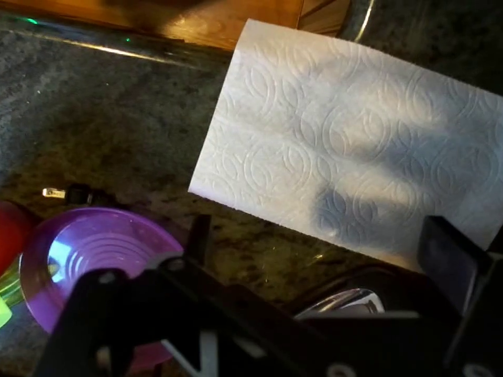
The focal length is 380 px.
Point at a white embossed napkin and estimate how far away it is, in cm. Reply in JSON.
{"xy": [357, 144], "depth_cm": 33.9}
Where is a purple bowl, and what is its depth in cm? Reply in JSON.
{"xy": [89, 239], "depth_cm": 37.9}
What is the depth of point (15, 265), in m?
0.399
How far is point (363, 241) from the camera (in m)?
0.376
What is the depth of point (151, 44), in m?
0.324
